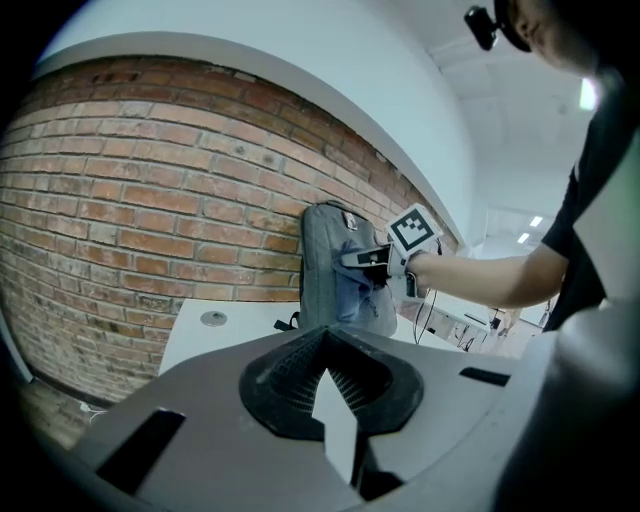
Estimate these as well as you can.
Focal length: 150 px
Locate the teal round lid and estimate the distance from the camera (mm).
I can't answer that: there isn't a teal round lid in the photo.
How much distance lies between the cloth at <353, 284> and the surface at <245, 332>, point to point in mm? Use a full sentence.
The Euclidean distance from the cloth at <353, 284> to the surface at <245, 332> measures 274 mm.
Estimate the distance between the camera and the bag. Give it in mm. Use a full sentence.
The z-distance from the camera to the bag is 310 mm.
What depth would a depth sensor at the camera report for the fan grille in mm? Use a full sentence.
I can't find the fan grille in this picture.
